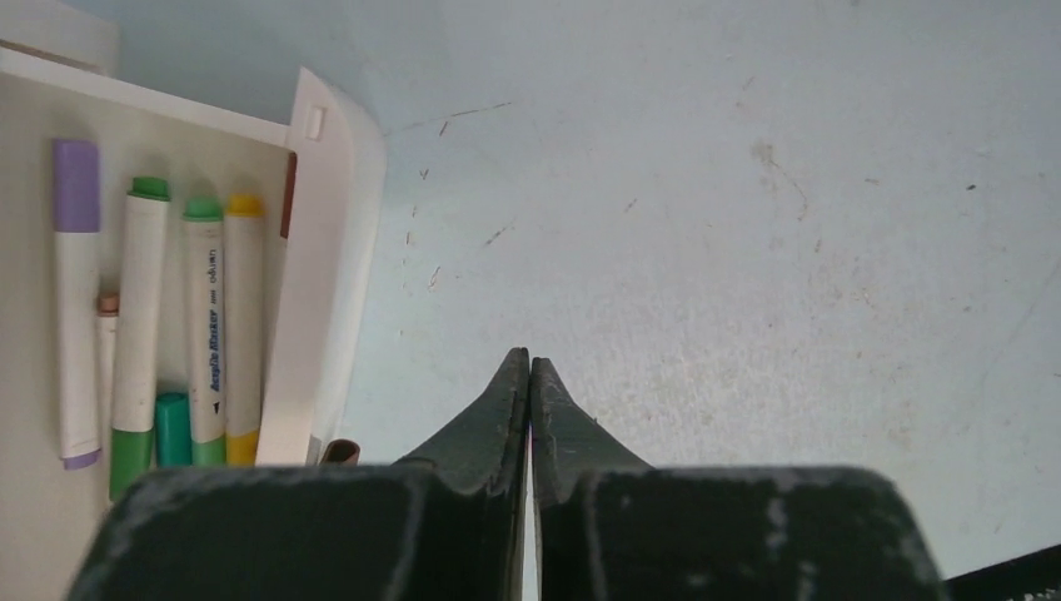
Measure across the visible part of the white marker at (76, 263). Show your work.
True size ≈ 12.2 cm
Edge pixels: (76, 140), (77, 468)
Apparent size = sqrt((77 - 76)^2 + (468 - 140)^2) = 328 px
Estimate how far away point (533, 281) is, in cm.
23.2
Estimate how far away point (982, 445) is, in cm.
29.3
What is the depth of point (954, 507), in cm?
30.2
